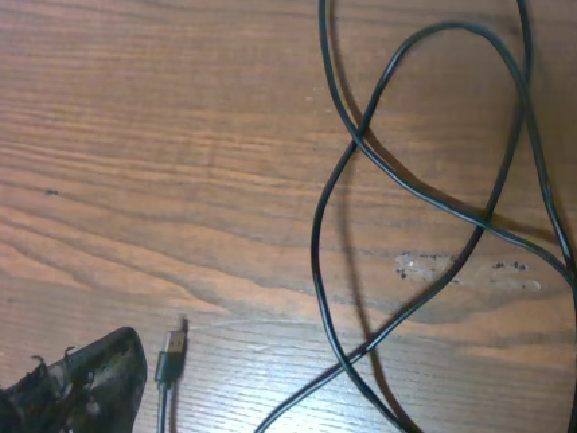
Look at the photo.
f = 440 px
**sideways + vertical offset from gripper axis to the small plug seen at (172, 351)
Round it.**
Left: 11 centimetres, down: 12 centimetres

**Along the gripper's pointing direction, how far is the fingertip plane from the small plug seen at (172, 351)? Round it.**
Roughly 14 centimetres

